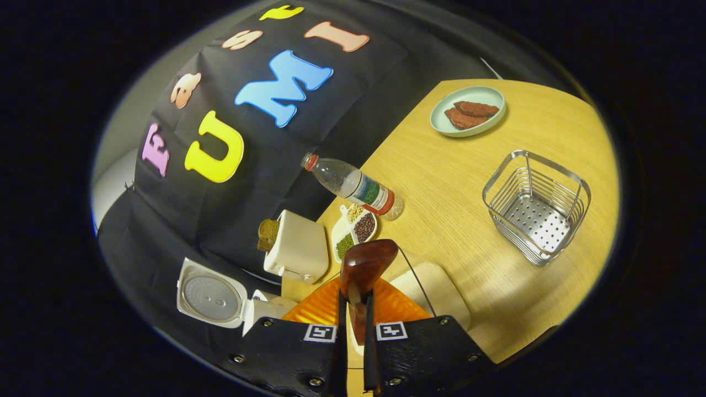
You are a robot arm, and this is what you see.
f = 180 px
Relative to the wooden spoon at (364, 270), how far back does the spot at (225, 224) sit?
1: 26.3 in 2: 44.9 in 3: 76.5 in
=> 1
